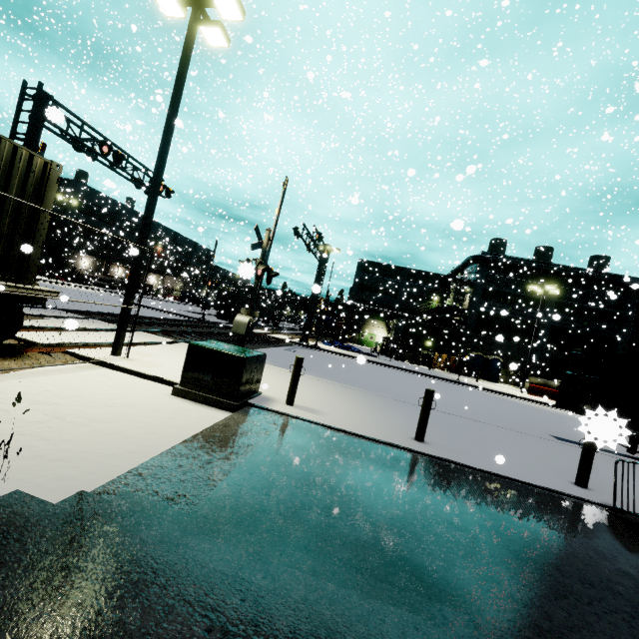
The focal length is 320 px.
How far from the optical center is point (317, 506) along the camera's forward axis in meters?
3.76

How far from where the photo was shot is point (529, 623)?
9.01 feet

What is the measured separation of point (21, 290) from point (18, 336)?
3058 mm

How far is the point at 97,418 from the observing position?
16.2ft

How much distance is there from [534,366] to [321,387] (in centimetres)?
3636

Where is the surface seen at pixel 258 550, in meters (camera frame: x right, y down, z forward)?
(-0.49, 1.84, 2.54)

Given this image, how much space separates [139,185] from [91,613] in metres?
23.1

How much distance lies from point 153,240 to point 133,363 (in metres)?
67.1

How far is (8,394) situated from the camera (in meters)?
5.06

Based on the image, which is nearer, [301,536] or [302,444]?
[301,536]

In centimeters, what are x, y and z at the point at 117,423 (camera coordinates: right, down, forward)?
(-310, 160, 491)

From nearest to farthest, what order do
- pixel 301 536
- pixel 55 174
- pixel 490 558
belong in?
pixel 301 536
pixel 490 558
pixel 55 174

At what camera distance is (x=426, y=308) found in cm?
5488

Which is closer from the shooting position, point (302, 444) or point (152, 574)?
point (152, 574)

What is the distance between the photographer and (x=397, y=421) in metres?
8.35

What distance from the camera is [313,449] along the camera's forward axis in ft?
17.7

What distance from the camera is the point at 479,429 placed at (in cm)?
966

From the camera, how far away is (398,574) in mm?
2971

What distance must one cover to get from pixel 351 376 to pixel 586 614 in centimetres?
1355

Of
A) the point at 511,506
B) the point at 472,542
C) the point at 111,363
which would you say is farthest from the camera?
the point at 111,363

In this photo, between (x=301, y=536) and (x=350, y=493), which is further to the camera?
(x=350, y=493)

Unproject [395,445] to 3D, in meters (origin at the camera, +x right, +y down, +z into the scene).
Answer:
(1.55, 2.57, 6.50)

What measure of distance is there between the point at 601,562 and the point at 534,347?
39678 millimetres
